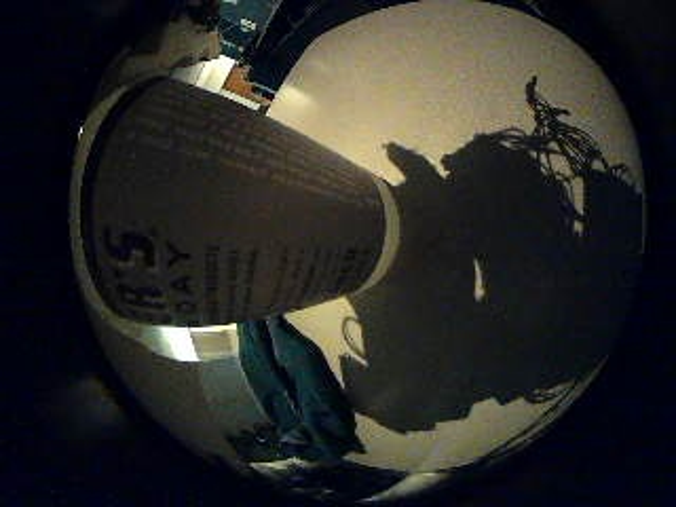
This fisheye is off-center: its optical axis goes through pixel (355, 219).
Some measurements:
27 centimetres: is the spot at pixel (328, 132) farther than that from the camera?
no
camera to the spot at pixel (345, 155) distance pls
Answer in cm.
13.2 centimetres
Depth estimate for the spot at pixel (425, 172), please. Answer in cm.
8.4 centimetres
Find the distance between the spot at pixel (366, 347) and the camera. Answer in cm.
8.9 centimetres
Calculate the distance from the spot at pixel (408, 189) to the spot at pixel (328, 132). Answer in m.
0.117 metres
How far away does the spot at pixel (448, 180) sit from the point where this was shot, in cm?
7.5 centimetres
